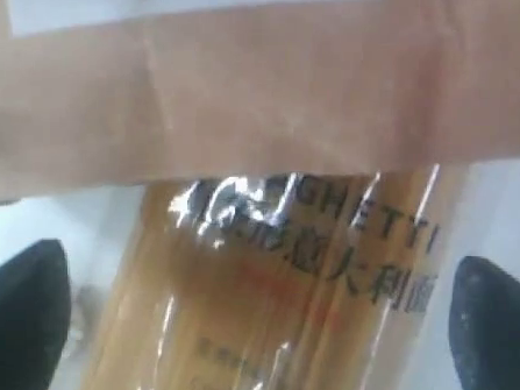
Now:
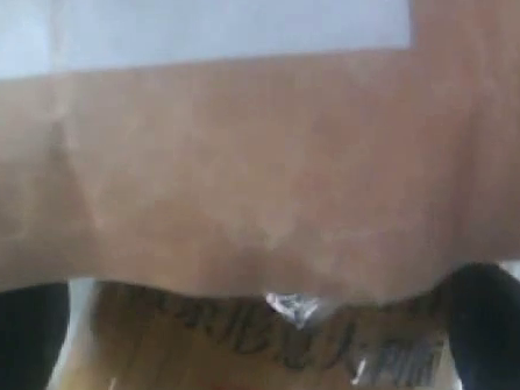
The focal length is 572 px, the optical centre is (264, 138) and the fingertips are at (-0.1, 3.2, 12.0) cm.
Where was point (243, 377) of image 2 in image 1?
[260, 265]
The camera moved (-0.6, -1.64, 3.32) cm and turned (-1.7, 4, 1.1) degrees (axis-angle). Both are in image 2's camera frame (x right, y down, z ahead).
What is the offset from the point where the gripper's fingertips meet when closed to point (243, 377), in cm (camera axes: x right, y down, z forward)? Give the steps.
Match in image 1: (260, 265)
Lens distortion: small
With the camera's turn undone = (260, 265) rotated by (1.7, -4, -1.1) degrees = (222, 248)
Shift in y = 248 - 377 = -129 px
Pixels from centre = 248 - 138 = 110 px
Depth = (focal length · move down - pixels from centre · move ahead) / shift = (572 · (-1.64) - 110 · 3.32) / (-129) = (-938.08 - 365.2) / (-129) = -1303.28 / (-129) = 10.1 cm
Right of the camera = (x - centre x) · depth / focal length = (243 - 264) · 10.1 / 572 = -0.4 cm
Down from the camera = (y - centre y) · depth / focal length = (377 - 138) · 10.1 / 572 = 4.2 cm
From the fingertips = (right, down, depth) - fingertips = (-0.4, 4.2, 10.1) - (-0.1, 3.2, 12.0) = (-0.3, 1.0, -1.9) cm
Between the fingers? yes
